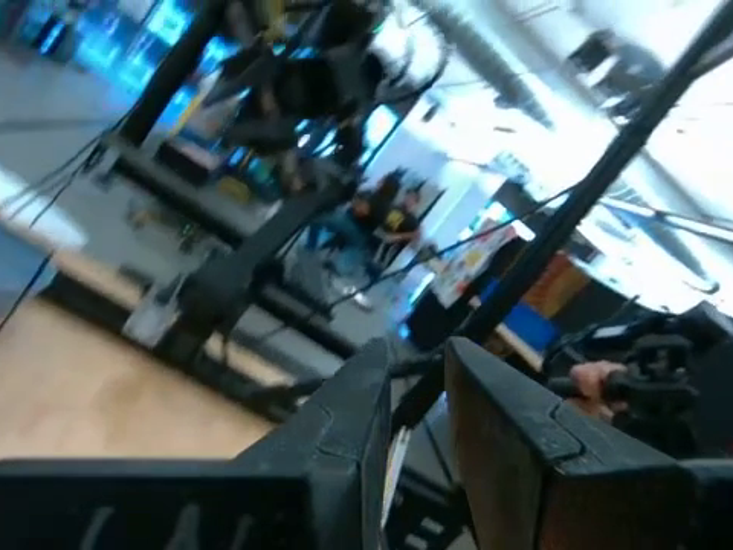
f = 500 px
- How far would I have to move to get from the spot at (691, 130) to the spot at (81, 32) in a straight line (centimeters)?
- roughly 547.8 cm
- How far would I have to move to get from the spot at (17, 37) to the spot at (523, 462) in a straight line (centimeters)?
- roughly 578.1 cm
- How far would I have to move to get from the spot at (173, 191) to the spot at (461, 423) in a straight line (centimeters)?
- roughly 105.2 cm
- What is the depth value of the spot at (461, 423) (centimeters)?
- roughly 9.0 cm
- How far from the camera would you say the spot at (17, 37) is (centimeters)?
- roughly 442.9 cm
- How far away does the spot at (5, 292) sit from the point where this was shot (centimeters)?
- roughly 53.2 cm
